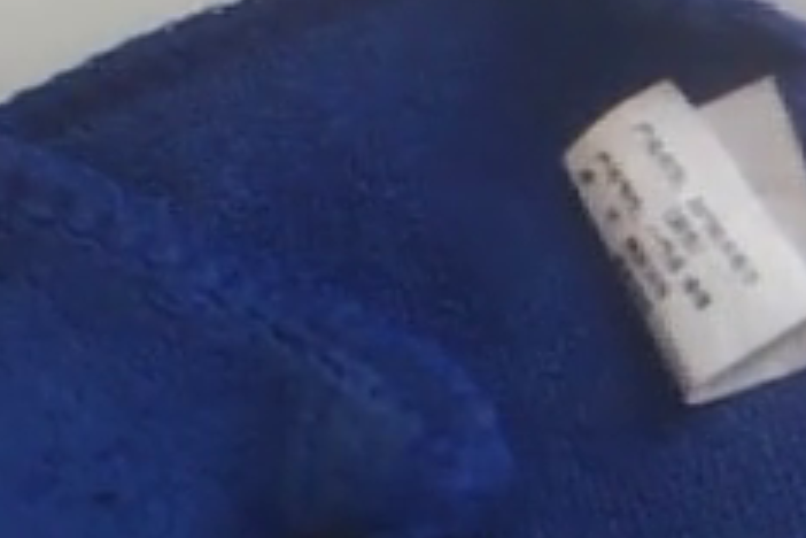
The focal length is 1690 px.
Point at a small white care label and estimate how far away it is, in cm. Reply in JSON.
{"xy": [725, 281], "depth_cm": 14.9}
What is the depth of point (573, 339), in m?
0.156
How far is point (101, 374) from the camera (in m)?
0.154
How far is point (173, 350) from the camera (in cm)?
15.2
